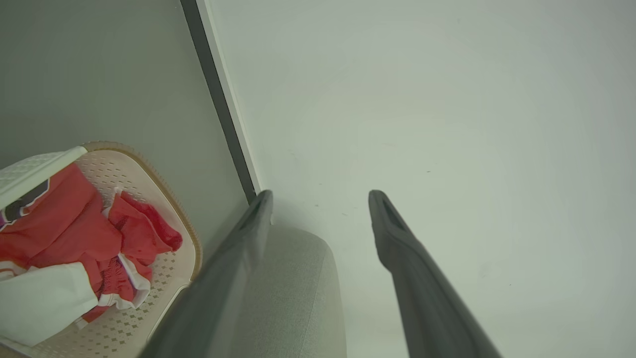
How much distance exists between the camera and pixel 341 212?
770 millimetres

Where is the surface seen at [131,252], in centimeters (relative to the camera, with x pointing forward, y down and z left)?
(37.2, 10.2, 30.0)

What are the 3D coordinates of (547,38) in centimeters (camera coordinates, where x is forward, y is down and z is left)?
(45.2, -30.2, -46.0)

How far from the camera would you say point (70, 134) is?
14.54 inches

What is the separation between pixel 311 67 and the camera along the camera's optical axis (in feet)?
1.810

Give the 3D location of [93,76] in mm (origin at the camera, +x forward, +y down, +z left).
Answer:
(397, -196, 395)

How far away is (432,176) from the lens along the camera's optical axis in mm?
657

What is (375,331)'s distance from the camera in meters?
1.049

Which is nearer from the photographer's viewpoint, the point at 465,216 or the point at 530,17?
the point at 530,17

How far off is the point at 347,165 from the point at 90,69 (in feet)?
1.885

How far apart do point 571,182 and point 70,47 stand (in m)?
1.121

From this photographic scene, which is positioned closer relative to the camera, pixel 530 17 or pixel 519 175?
pixel 530 17

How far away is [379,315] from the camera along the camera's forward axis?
3.331 feet

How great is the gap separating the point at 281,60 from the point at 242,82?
115 millimetres

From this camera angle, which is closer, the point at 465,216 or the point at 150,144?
the point at 150,144

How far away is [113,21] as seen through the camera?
42.0 cm

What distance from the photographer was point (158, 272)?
0.432 metres

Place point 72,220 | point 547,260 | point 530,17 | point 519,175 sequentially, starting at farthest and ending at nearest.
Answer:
1. point 547,260
2. point 519,175
3. point 530,17
4. point 72,220

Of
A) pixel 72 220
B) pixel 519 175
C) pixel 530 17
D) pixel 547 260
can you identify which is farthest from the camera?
pixel 547 260

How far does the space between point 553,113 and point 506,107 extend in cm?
10.9

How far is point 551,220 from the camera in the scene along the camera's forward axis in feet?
2.197

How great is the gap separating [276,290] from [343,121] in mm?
452

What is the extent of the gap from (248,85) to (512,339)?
1.259 metres
